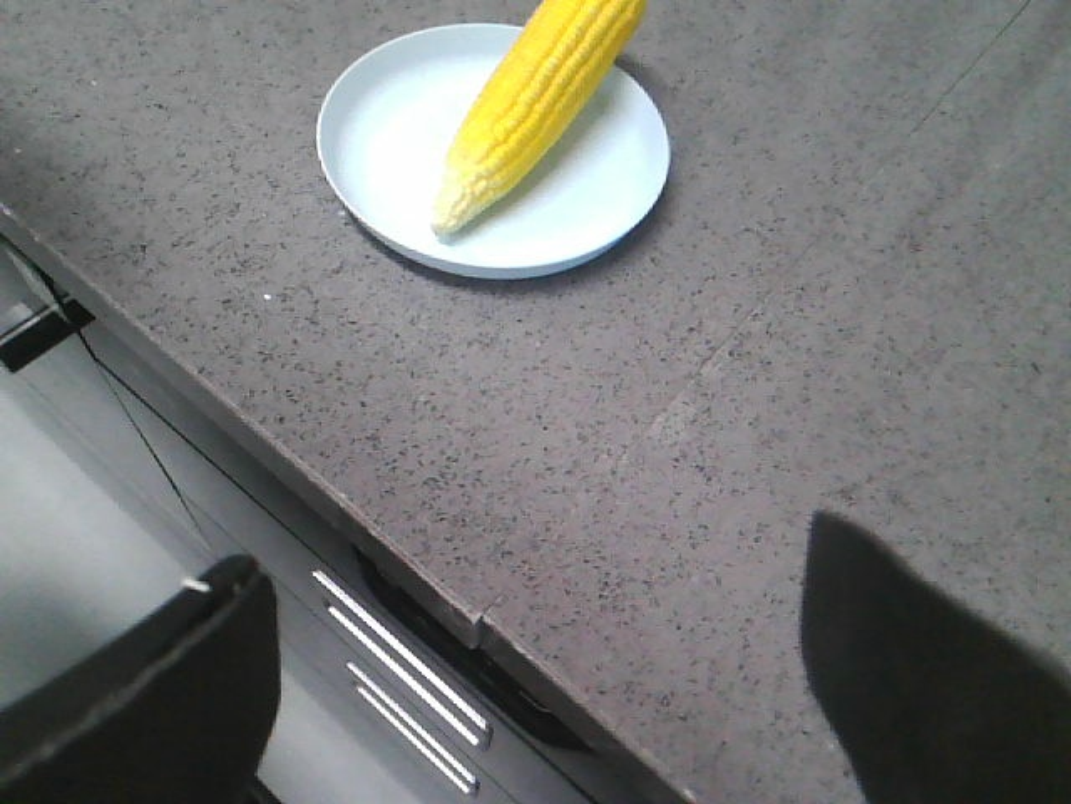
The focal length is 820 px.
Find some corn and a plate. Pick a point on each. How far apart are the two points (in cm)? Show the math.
Corn: at (559, 59), depth: about 41.8 cm
Plate: at (392, 113), depth: about 46.2 cm
Gap across the image: about 9.3 cm
Depth gap = 46.2 - 41.8 = 4.4 cm
Distance = sqrt(gap across the image^2 + depth gap^2) = sqrt(9.3^2 + 4.4^2) = 10.3 cm
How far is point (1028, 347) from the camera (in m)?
0.415
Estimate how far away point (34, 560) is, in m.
1.171
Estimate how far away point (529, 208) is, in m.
0.432
